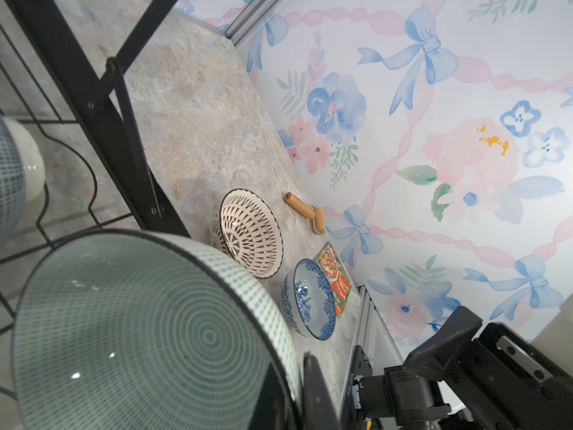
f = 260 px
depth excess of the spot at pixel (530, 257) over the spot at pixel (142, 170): 35.6 cm
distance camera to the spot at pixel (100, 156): 24.2 cm
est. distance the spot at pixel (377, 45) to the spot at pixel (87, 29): 52.9 cm
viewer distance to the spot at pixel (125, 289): 11.3 cm
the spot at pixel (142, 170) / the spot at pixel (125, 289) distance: 13.4 cm
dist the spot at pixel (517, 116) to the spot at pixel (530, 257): 30.3 cm
